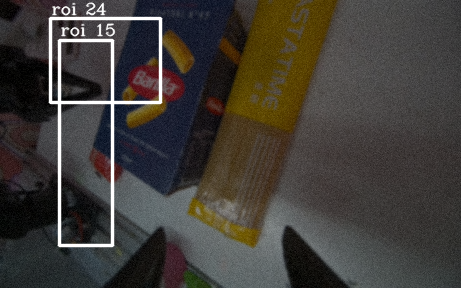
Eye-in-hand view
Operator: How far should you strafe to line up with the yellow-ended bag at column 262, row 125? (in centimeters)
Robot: right by 5 cm
